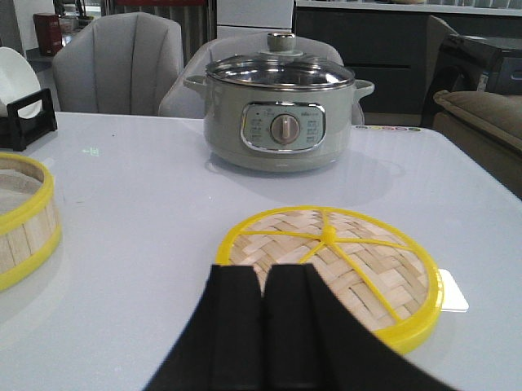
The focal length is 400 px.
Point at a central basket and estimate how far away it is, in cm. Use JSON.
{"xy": [24, 215], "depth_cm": 37.5}
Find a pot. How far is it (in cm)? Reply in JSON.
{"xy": [279, 114], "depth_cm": 55.0}
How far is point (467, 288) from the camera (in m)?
0.398
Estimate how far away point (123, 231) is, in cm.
46.4
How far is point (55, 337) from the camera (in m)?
0.322
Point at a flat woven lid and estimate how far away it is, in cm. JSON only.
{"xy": [342, 261], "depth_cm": 36.7}
